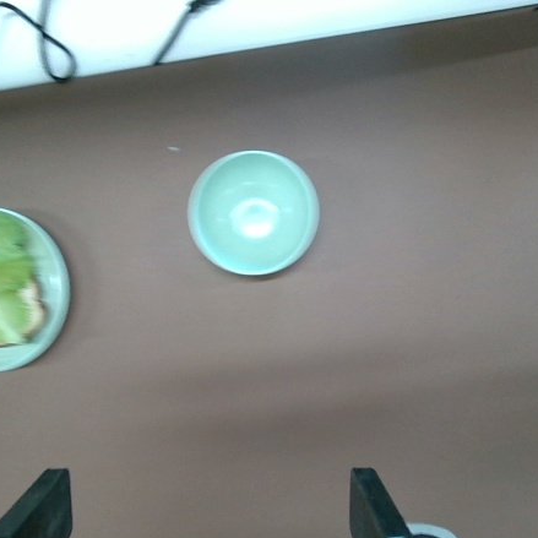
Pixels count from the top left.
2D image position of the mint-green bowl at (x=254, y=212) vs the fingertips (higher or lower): higher
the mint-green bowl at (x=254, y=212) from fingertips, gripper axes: right by 24 mm, up by 129 mm, forward by 406 mm
